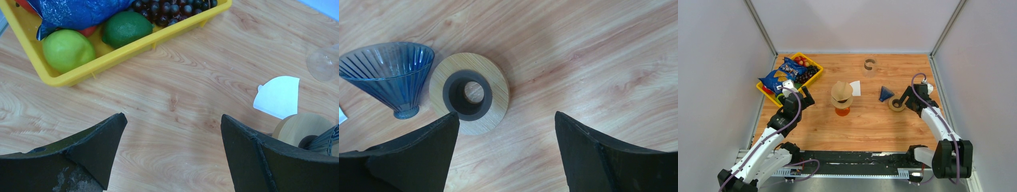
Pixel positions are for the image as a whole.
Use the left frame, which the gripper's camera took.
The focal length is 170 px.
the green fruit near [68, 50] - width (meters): 0.07
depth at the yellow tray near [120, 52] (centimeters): 27
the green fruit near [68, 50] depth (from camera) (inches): 10
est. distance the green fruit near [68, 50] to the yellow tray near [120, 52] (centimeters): 7
